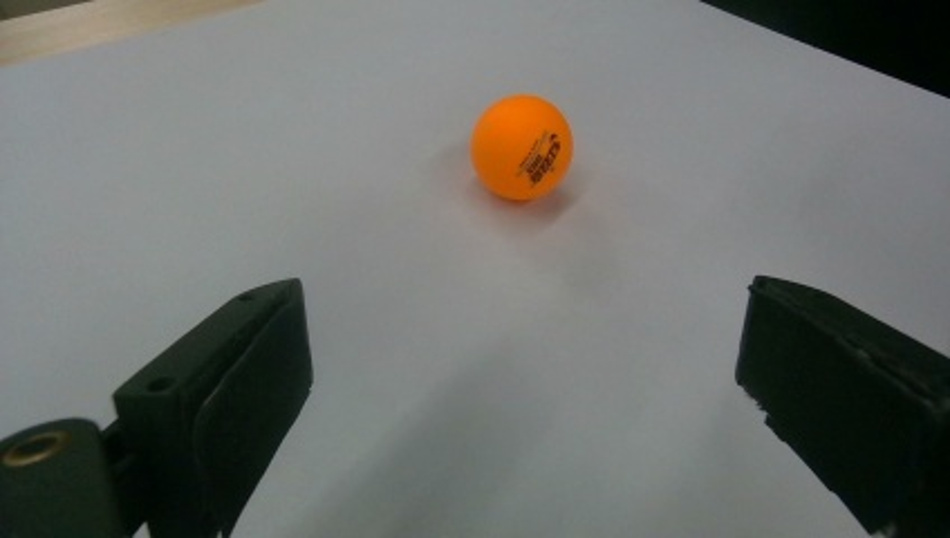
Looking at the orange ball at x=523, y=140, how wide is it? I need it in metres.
0.039

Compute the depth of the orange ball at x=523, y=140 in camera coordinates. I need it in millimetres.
174

